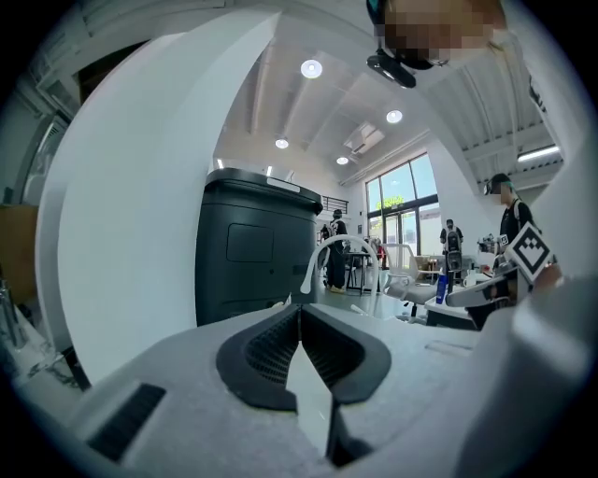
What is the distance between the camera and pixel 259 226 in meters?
0.475

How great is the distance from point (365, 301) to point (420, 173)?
4916mm

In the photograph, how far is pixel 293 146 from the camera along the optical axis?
5412 millimetres

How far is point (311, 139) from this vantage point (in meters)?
5.084

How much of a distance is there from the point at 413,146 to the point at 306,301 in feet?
19.770

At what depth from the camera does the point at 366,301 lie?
6.494 feet

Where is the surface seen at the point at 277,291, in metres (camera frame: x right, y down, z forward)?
(-0.080, 0.204, 0.494)

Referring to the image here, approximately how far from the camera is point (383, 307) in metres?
1.611

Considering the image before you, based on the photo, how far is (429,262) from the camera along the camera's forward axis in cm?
325.6

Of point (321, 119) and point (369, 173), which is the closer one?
point (321, 119)

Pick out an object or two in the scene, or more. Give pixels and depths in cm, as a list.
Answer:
- white arched faucet (376, 266): 38.2 cm
- dark bin (254, 249): 46.1 cm

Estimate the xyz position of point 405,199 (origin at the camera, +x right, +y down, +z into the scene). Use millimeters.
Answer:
(3971, -1385, 4468)

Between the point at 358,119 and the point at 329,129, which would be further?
the point at 329,129

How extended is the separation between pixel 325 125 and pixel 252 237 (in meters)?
5.690

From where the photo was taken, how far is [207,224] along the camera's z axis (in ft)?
1.312

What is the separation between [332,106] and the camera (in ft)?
11.720

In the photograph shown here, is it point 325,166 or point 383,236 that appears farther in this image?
point 325,166

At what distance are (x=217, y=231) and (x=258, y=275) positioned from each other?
20.0cm
